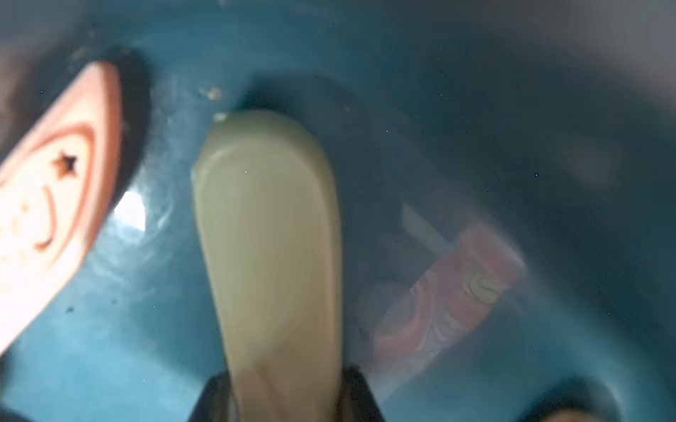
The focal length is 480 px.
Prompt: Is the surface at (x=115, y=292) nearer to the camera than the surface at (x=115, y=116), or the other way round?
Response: It looks like the surface at (x=115, y=116) is nearer.

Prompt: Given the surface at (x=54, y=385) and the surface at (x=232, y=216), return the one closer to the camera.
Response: The surface at (x=232, y=216) is closer to the camera.

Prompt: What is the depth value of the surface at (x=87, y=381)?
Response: 10.2 centimetres from the camera.

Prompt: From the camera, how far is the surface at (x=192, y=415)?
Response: Somewhere near 8.5 centimetres.

